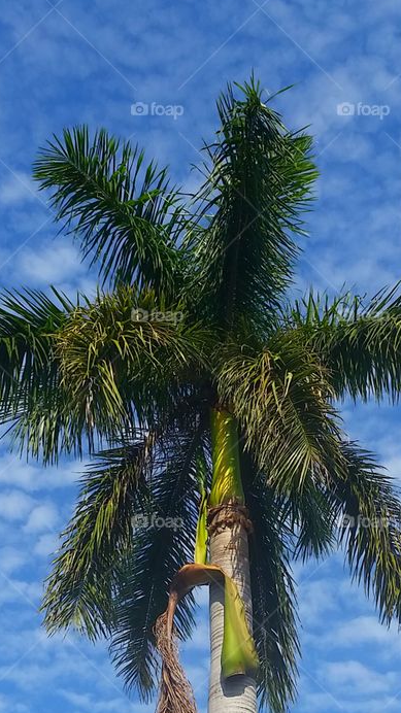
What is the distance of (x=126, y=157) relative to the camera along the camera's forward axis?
17932 millimetres

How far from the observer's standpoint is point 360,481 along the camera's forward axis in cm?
1727

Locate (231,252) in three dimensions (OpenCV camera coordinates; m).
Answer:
(0.41, -1.36, 17.75)

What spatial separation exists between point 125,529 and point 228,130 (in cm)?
529

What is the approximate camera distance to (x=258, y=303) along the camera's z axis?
18.0m

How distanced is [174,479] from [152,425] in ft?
2.96

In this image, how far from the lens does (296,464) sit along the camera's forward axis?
15.4 m

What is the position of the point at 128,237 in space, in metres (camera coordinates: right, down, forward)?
(-0.95, -1.56, 17.80)

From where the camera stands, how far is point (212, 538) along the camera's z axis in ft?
53.5

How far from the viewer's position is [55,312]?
56.3 ft

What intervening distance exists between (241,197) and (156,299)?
69.9 inches

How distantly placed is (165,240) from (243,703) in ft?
20.5

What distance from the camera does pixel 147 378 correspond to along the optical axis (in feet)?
53.9

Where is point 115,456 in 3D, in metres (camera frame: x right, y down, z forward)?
(-1.10, 1.31, 17.39)

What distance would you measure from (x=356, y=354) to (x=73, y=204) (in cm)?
420

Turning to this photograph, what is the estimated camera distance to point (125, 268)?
1783 cm

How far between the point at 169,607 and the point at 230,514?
135 centimetres

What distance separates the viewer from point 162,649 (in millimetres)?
15906
